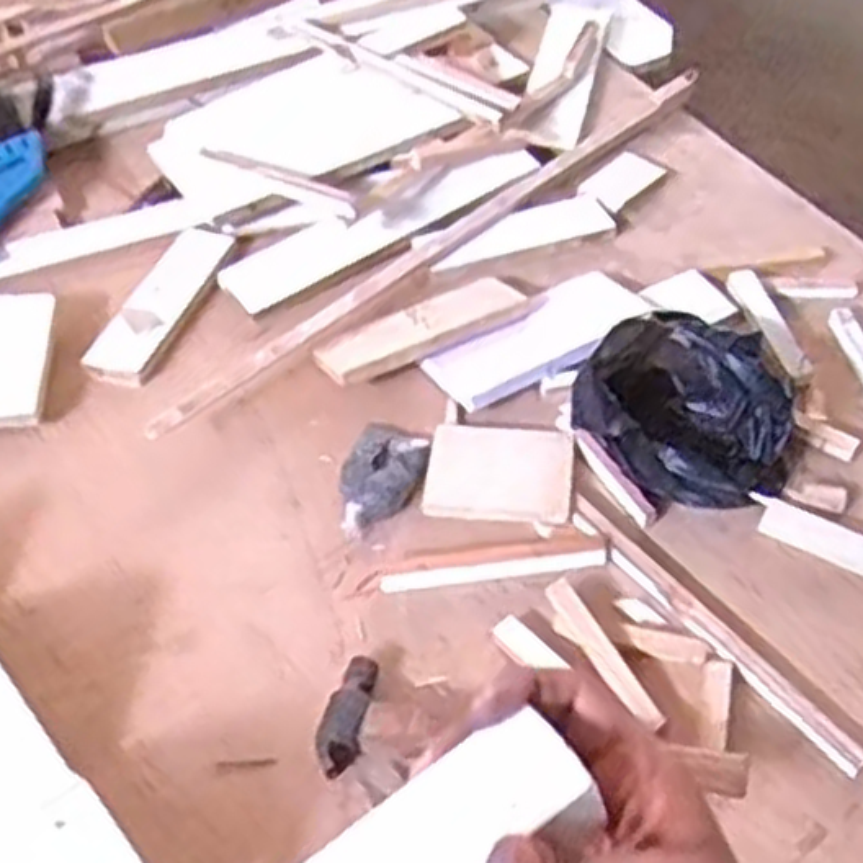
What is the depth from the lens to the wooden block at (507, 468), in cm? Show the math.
Edges: (425, 471), (574, 481)
Real size across the view ≈ 13.3 cm
Size in pixels = √((574 - 425)² + (481 - 471)²) = 149 px
Focal length ≈ 1140 px
Distance from the camera = focal length · real size / size in pixels = 1140 · 13.3 / 149 = 101.8 cm
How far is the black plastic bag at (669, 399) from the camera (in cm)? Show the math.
Edges: (570, 410), (794, 410)
Real size across the view ≈ 20.3 cm
Size in pixels = 794 - 570 = 224 px
Distance from the camera = focal length · real size / size in pixels = 1140 · 20.3 / 224 = 103.3 cm
